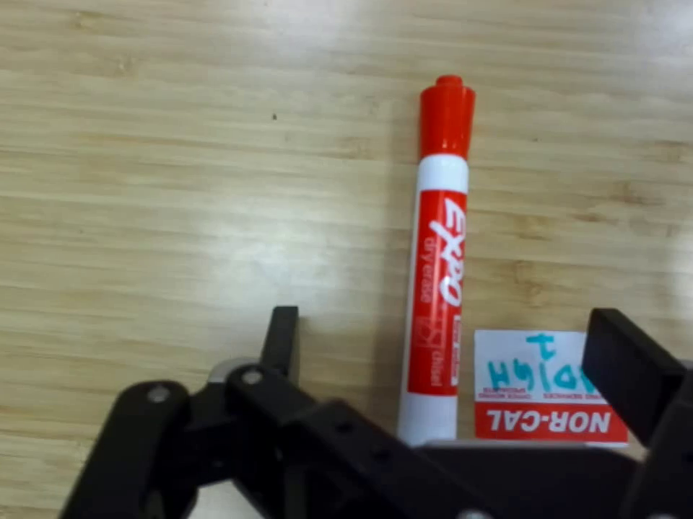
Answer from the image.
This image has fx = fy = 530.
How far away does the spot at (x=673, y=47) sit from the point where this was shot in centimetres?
About 18.5 cm

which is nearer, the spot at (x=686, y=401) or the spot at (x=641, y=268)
The spot at (x=686, y=401)

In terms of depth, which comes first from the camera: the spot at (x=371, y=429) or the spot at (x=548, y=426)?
The spot at (x=371, y=429)

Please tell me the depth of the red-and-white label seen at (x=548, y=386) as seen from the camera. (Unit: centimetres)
About 17.4 cm

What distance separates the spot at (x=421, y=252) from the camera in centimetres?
About 16.1 cm

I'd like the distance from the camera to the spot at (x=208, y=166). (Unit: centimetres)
About 18.1 cm

